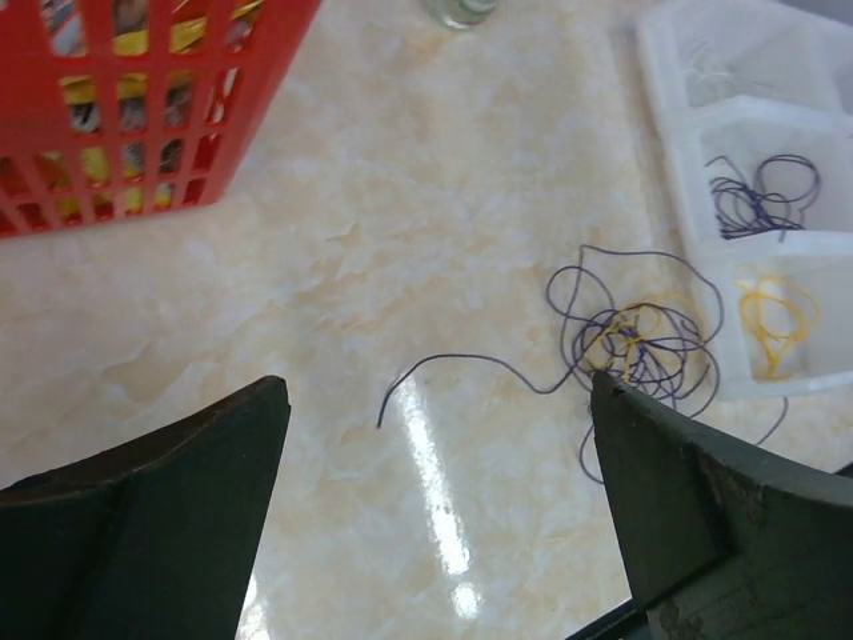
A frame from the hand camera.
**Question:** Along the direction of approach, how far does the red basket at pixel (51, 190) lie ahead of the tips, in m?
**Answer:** That'd be 0.105 m.

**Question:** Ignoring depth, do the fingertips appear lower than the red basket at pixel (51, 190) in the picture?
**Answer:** Yes.

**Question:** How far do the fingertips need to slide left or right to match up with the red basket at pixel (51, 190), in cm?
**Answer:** Best guess: 16.9 cm to the left.

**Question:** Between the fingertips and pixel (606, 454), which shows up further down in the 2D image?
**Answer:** In the 2D image, pixel (606, 454) appears further down.

